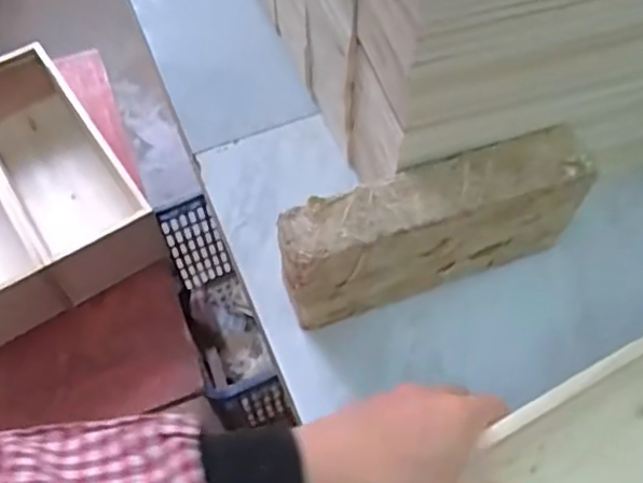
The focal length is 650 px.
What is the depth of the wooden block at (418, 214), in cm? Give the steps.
Edge pixels: (282, 274), (595, 166)
Physical size ≈ 22.9 cm
Apparent size = sqrt((595 - 282)^2 + (274 - 166)^2) = 331 px
Distance = focal length * physical size / apparent size = 650 * 22.9 / 331 = 45.0 cm
